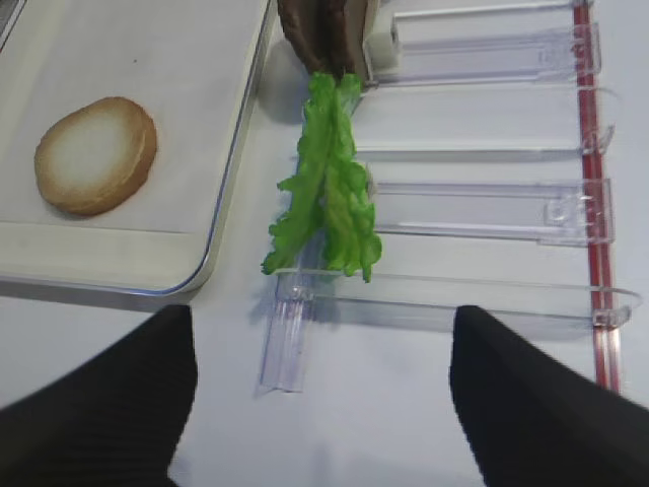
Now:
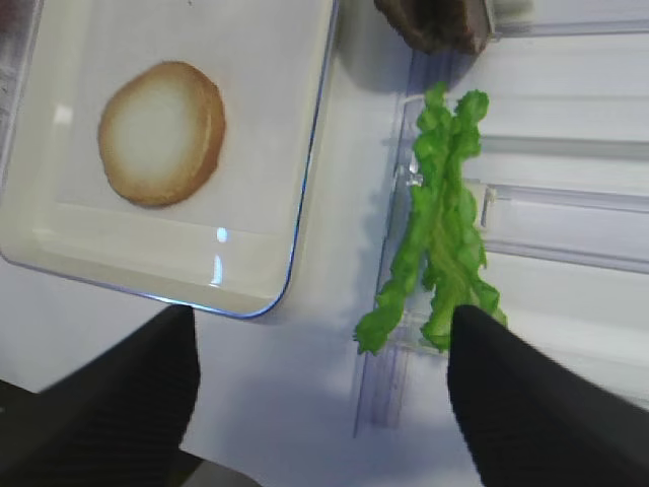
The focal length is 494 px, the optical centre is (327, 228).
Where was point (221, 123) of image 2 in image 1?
[154, 144]
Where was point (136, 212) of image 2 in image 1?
[60, 224]
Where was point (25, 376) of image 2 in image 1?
out of view
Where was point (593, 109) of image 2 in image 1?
[443, 130]
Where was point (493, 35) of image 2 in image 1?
[372, 82]
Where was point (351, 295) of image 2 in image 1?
[261, 278]
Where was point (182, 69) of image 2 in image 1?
[123, 102]
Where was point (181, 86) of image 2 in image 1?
[121, 115]
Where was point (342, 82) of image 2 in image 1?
[259, 118]
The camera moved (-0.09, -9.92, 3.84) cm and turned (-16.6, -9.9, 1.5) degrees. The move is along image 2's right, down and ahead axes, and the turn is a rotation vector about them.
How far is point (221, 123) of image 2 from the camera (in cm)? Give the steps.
Same point in image 1: (154, 144)
Lens distortion: small
With the camera's turn undone = (154, 144) rotated by (16.6, 9.9, -1.5) degrees = (230, -4)
Shift in y = -4 - 123 = -127 px
Pixels from centre = -4 - 228 = -232 px
Depth = (focal length * move down - pixels from centre * move ahead) / shift = (494 * (-9.92) - (-232) * 3.84) / (-127) = (-4900.48 - (-890.88)) / (-127) = -4009.6 / (-127) = 31.6 cm
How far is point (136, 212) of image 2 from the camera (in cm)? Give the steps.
Same point in image 1: (60, 224)
Lens distortion: small
With the camera's turn undone = (60, 224) rotated by (16.6, 9.9, -1.5) degrees = (152, 88)
Shift in y = 88 - 212 = -124 px
Pixels from centre = 88 - 228 = -140 px
Depth = (focal length * move down - pixels from centre * move ahead) / shift = (494 * (-9.92) - (-140) * 3.84) / (-124) = (-4900.48 - (-537.6)) / (-124) = -4362.88 / (-124) = 35.2 cm
